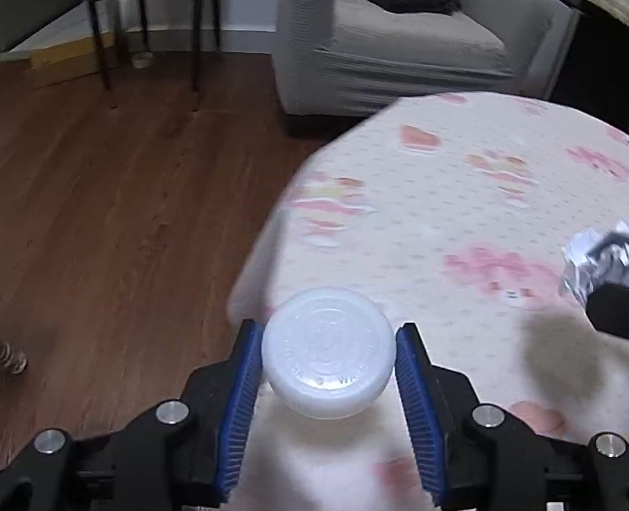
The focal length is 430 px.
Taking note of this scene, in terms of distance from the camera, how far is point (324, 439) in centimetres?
15.6

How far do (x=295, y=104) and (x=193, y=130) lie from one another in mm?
323

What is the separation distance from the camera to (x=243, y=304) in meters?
0.355

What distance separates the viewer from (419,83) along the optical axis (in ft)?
3.252

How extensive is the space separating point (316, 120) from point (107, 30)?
3.247 feet

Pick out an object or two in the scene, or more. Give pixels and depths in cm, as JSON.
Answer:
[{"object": "paper ball", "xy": [626, 262], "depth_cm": 11.6}, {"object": "round white plastic lid", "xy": [327, 352], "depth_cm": 11.3}, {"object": "grey armchair", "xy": [401, 16], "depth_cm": 98.1}, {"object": "round table", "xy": [505, 196], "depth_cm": 26.4}]

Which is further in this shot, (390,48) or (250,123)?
(250,123)

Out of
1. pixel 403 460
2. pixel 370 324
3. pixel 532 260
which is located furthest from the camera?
pixel 532 260

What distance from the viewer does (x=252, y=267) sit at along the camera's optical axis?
0.329 meters

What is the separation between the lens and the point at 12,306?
733 mm

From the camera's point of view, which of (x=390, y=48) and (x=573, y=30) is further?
(x=573, y=30)

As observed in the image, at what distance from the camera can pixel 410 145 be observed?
0.289 meters

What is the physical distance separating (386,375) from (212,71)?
5.033 ft

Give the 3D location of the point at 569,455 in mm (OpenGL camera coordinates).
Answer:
(50, -41, -67)

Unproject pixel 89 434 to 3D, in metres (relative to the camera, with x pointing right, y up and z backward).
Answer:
(-0.378, -0.306, -0.601)

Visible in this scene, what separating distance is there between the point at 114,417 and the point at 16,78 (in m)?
1.578

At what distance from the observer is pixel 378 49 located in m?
0.918

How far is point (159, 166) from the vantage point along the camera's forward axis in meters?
1.049
